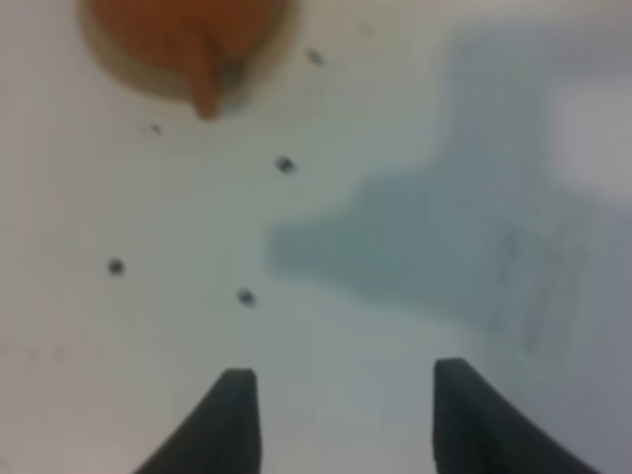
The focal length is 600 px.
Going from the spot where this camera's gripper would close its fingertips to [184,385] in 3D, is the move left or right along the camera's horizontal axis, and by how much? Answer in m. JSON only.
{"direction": "left", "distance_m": 0.066}

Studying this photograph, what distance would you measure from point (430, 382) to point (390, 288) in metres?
0.050

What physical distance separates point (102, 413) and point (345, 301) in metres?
0.126

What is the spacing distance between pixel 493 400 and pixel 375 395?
0.205 meters

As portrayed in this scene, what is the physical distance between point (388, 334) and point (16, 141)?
20.3 centimetres

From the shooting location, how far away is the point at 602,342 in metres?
0.309

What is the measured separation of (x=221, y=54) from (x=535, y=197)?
173 mm

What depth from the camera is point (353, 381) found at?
29.6cm

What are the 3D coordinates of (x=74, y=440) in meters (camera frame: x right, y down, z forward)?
(-0.113, 0.094, 0.281)

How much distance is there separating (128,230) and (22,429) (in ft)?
0.337

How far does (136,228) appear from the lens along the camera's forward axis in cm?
29.3

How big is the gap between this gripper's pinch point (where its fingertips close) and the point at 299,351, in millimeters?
177

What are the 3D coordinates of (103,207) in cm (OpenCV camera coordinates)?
(-10.4, -1.5, 29.3)

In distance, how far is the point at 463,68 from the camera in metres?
0.316

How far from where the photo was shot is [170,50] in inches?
10.56

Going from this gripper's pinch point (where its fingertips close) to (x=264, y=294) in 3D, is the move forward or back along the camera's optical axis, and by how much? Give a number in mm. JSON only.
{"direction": "forward", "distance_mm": 176}

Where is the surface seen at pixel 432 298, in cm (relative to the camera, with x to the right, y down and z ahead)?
(5.7, 3.0, 30.3)

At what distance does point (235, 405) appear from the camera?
0.099 metres

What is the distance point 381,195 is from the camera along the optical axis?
0.306 meters

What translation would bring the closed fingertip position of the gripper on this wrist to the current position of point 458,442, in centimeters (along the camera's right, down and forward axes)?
(2.1, 0.4, -2.1)

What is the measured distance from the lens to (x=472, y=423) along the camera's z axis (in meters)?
0.091

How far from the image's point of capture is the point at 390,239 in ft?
0.998
